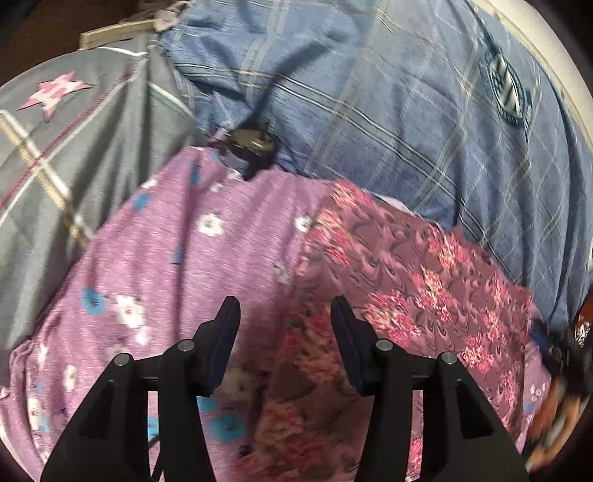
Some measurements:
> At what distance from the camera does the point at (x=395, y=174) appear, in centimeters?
25.5 cm.
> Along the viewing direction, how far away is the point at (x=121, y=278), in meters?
0.134 m.
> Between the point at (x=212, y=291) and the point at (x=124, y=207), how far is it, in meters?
0.110 m.
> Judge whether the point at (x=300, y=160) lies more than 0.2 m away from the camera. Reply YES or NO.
YES.
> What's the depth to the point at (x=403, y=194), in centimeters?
26.5 cm.
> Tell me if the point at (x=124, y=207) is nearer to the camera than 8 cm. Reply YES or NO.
NO.
